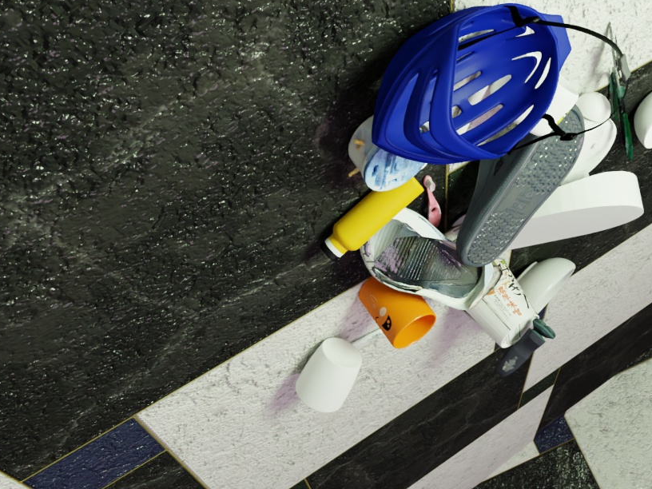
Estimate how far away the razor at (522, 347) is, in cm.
129.6
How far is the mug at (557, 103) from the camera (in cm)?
89.8
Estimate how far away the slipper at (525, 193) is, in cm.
101.5
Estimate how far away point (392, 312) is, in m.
1.066
